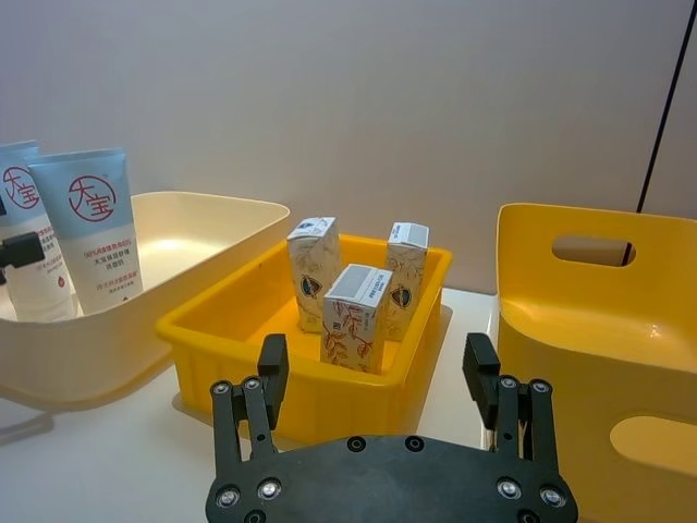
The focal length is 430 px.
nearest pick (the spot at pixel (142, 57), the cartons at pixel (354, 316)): the cartons at pixel (354, 316)
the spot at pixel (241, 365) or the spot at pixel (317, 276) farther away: the spot at pixel (317, 276)
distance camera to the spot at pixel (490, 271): 509 mm
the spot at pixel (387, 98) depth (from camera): 480 mm
